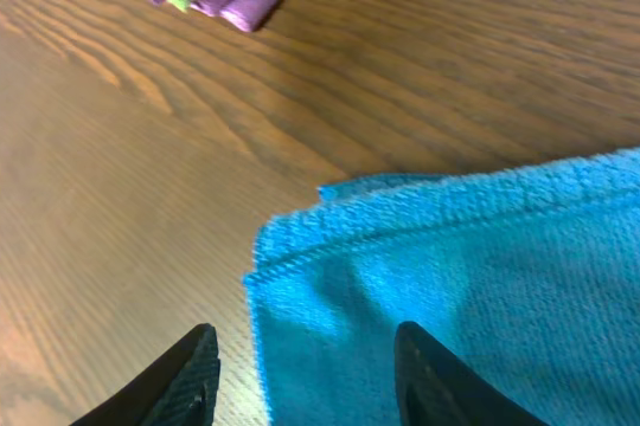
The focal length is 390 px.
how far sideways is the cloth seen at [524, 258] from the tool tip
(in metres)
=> Right: 0.062 metres.
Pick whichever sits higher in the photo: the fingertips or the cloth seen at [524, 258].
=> The cloth seen at [524, 258].
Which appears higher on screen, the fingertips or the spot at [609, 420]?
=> The fingertips.
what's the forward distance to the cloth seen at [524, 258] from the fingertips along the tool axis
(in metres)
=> ~0.020 metres.
